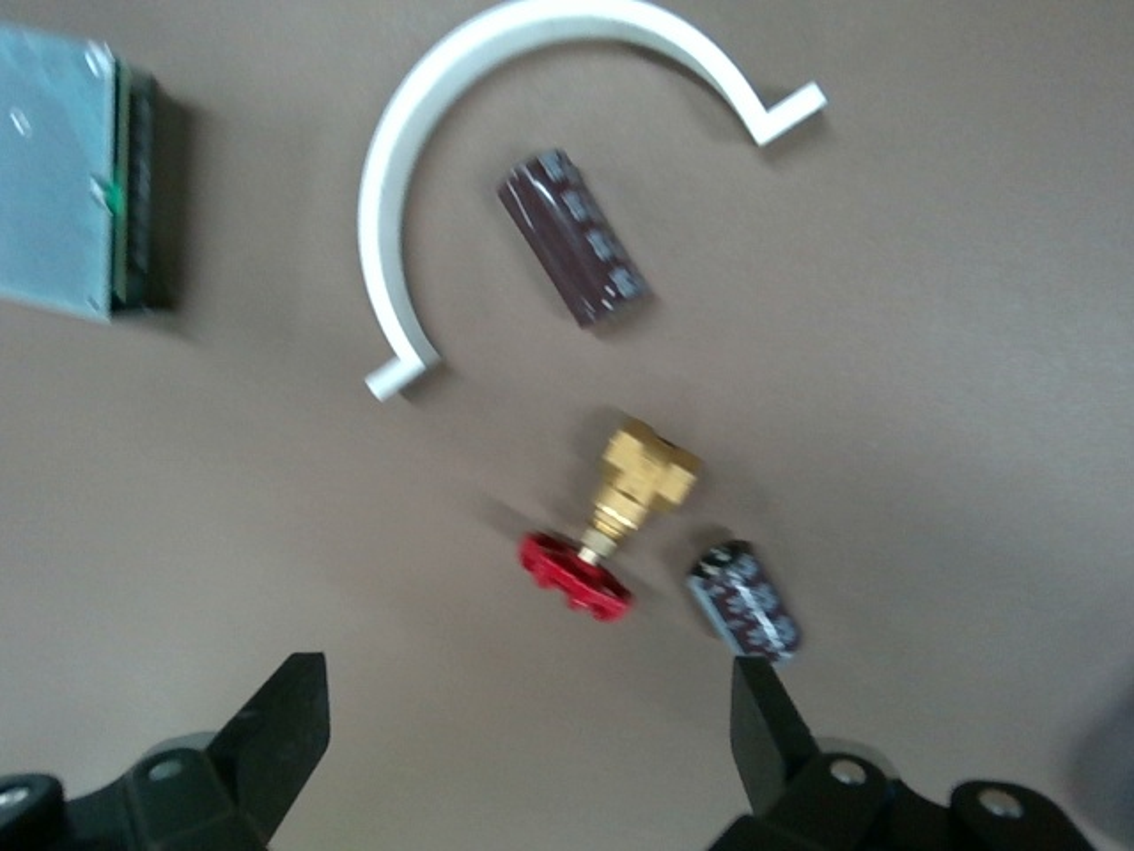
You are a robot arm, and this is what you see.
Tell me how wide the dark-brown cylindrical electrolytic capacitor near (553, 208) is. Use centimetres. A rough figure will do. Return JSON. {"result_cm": 3}
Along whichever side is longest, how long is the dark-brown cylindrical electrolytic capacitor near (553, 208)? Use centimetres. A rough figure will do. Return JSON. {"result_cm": 6}
